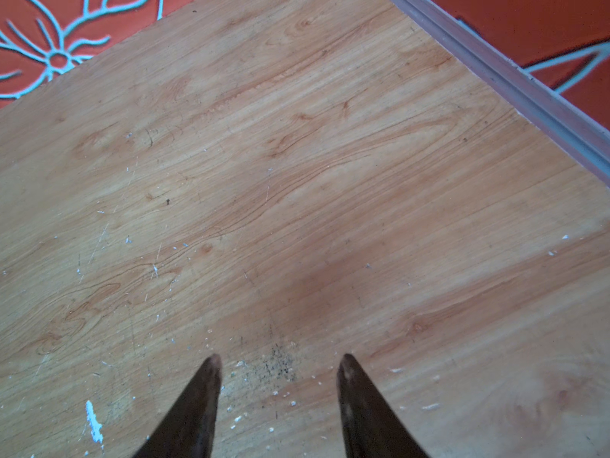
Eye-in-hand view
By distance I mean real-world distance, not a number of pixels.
spatial distance the spot at (x=280, y=121) to the spot at (x=105, y=154):
7.7 inches
measured distance the spot at (x=134, y=437) to the spot at (x=410, y=127):
11.6 inches
the spot at (x=86, y=432) depth (from camera):
6.6 inches
the spot at (x=280, y=121) camera range:
9.4 inches
the spot at (x=134, y=437) depth estimate:
6.5 inches
